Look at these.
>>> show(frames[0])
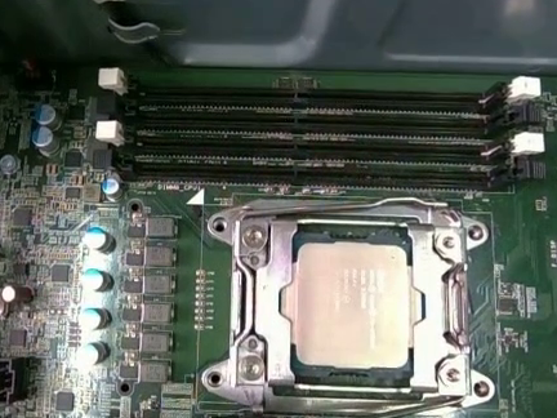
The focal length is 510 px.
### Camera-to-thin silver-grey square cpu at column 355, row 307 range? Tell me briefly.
About 7.0 inches from the camera.

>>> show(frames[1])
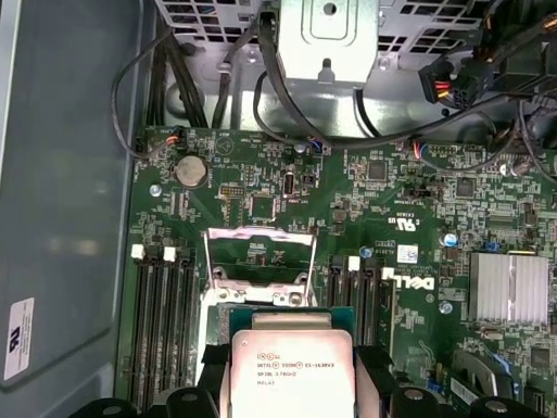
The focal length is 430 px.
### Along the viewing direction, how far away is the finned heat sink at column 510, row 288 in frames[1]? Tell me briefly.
Approximately 10.4 inches.

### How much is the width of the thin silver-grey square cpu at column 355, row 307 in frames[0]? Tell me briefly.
roughly 1.7 inches

